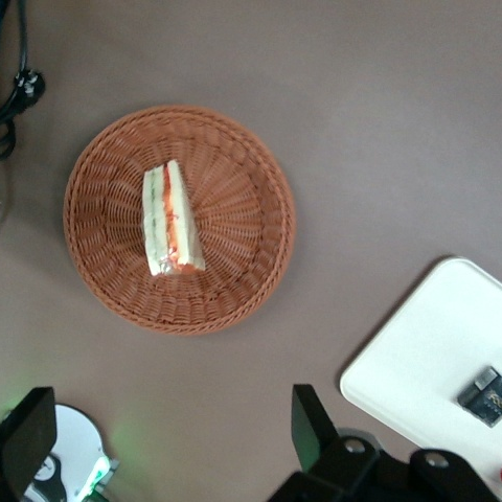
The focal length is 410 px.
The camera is 21.7 inches above the table.
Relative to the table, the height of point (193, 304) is 0.9 inches.
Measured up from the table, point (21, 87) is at 1.0 inches.
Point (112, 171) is 0.7 inches above the table.
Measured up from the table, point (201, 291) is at 0.6 inches.
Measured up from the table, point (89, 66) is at 0.0 inches.
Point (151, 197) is 2.4 inches above the table.
